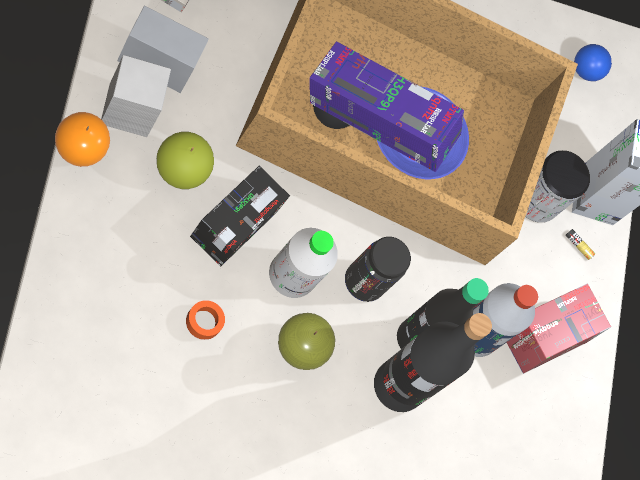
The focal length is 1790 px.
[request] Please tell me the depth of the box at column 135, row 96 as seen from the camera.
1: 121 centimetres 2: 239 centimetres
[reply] 2
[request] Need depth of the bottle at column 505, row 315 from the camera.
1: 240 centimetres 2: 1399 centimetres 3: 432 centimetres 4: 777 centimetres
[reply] 1
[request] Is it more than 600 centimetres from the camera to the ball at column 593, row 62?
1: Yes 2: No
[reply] 2
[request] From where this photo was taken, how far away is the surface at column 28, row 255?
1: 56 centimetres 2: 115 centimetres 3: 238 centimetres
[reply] 3
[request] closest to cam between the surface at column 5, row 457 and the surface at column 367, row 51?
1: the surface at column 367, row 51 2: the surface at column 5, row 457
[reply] 2
